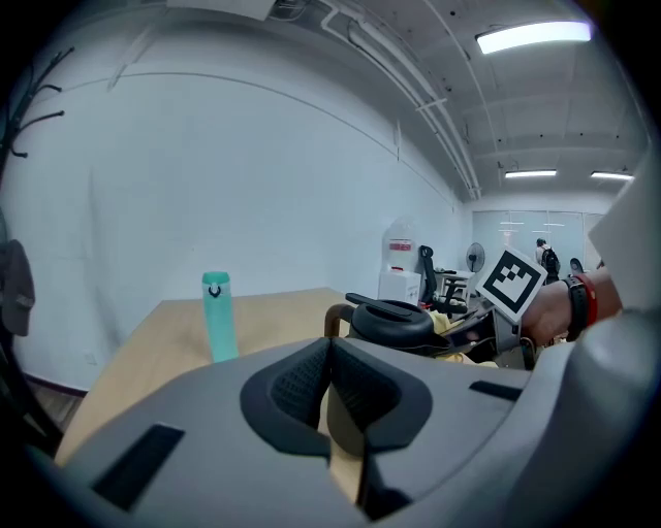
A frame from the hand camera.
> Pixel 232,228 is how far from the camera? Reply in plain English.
Somewhere near 0.78 m.
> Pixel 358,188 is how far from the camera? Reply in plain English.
Somewhere near 1.30 m.
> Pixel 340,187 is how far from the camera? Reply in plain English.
Somewhere near 1.19 m.
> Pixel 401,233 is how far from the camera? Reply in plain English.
Somewhere near 1.40 m.
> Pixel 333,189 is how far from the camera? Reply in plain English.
Somewhere near 1.15 m.
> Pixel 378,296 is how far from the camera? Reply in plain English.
Somewhere near 1.55 m.
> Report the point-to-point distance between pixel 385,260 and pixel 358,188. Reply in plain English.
Looks like 0.74 m.
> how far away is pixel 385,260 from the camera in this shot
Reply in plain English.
I'd estimate 1.52 m.
